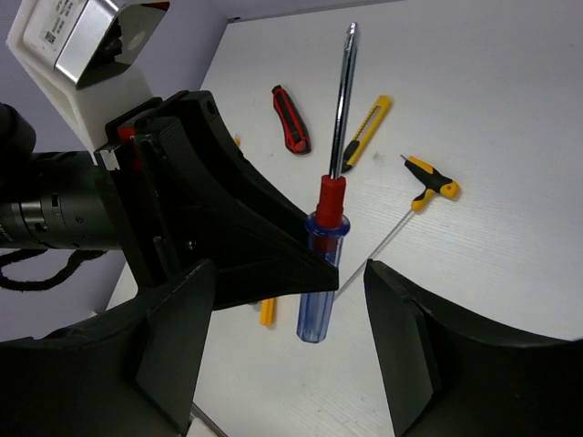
Input: Ignoring the half of the frame that the yellow T-handled key at x=436, y=190 is missing from, which half remains to look at, right or left?
A. right
B. left
Output: A.
Input: To centre the yellow T-handled key at x=436, y=190 in the shot, which way should the camera pan, right or left?
A. left
B. right
Output: B.
